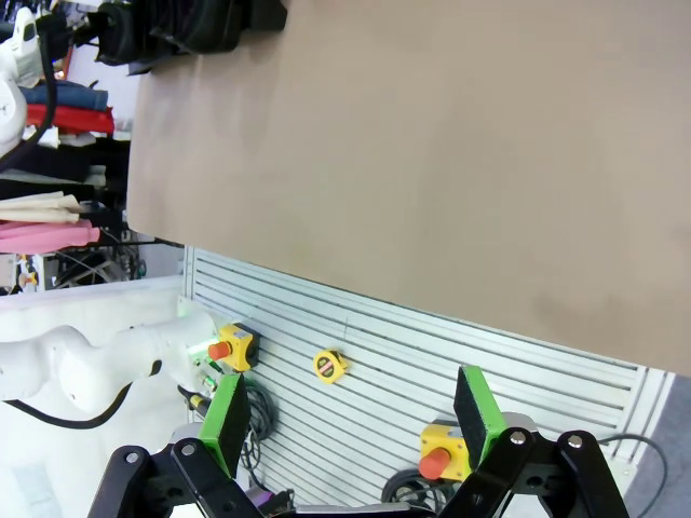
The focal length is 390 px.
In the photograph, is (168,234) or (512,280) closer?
(512,280)

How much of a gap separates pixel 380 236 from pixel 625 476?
50.1 cm

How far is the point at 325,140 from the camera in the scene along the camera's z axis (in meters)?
0.505

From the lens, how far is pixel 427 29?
403 millimetres

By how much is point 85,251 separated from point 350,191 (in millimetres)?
3590

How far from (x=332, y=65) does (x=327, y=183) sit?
0.547 feet

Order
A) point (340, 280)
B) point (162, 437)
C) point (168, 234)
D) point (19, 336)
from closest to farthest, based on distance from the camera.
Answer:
1. point (340, 280)
2. point (168, 234)
3. point (19, 336)
4. point (162, 437)

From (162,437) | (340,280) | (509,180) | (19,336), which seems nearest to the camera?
(509,180)

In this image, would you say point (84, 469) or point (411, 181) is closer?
point (411, 181)

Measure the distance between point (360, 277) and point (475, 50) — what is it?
30.9 cm

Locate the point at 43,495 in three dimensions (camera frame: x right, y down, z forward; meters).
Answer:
(-1.519, 1.160, 1.278)

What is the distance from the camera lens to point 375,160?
0.466 m

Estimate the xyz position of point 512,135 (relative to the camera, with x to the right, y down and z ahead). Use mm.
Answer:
(172, -134, 367)

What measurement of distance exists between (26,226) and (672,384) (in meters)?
2.063

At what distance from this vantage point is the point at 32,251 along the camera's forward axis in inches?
52.63

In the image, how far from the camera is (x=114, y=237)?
2.760 metres

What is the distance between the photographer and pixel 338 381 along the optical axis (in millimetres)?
711

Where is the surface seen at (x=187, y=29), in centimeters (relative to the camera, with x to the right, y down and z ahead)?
(-21.7, -32.2, 43.8)

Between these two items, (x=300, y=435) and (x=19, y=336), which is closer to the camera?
(x=300, y=435)

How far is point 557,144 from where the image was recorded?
0.340m

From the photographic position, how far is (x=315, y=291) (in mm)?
722

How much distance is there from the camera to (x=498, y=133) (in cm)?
37.5
